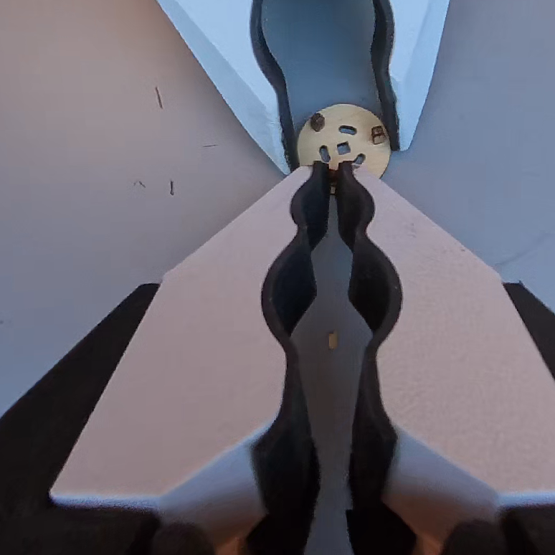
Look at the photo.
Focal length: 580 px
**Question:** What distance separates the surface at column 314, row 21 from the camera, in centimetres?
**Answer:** Approx. 16.2 centimetres.

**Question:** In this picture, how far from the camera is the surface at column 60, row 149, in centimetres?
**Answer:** Approx. 16.9 centimetres.

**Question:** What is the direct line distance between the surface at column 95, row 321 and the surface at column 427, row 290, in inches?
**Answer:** Approx. 4.0 inches.

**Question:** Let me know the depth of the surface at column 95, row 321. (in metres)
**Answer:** Approx. 0.163 metres.

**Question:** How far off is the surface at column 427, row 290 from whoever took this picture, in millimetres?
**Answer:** Approx. 93 millimetres.

